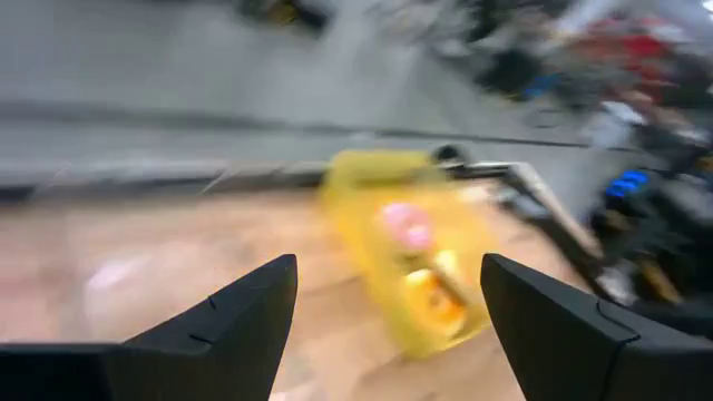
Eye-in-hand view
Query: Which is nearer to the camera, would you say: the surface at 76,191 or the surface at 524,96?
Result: surface at 76,191
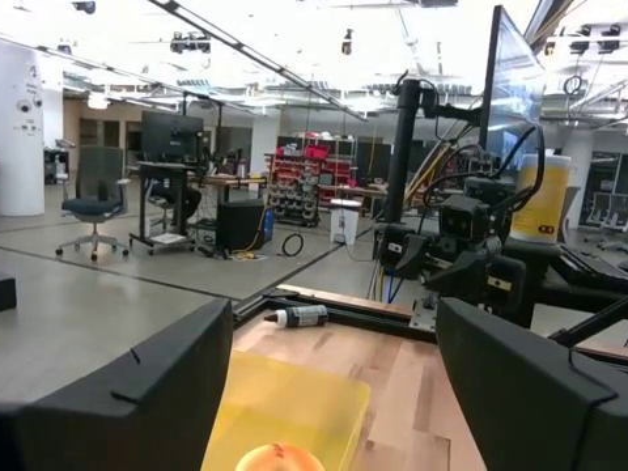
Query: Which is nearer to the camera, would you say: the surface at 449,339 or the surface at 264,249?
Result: surface at 449,339
